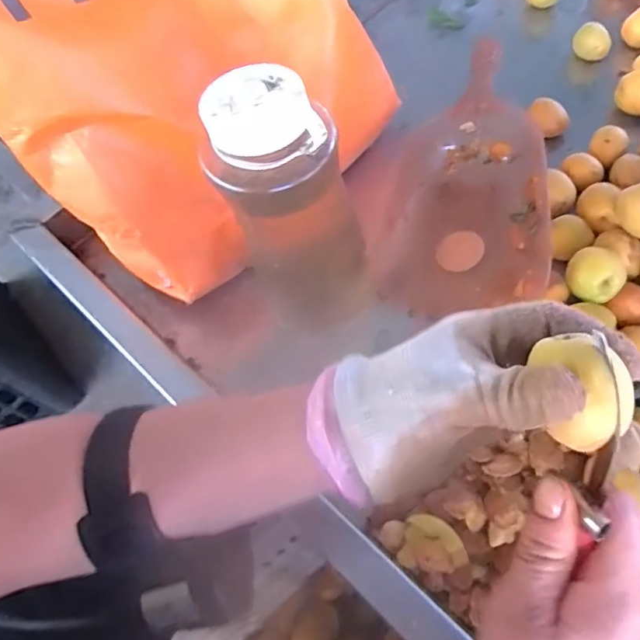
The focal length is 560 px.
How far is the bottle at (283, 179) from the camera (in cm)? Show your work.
Endpoints: (232, 69), (354, 313)
Physical size ≈ 21.0 cm
Apparent size = √((354 − 232)² + (313 − 69)²) = 273 px
Distance from the camera = focal length × physical size ÷ apparent size = 560 × 21.0 ÷ 273 = 43.1 cm
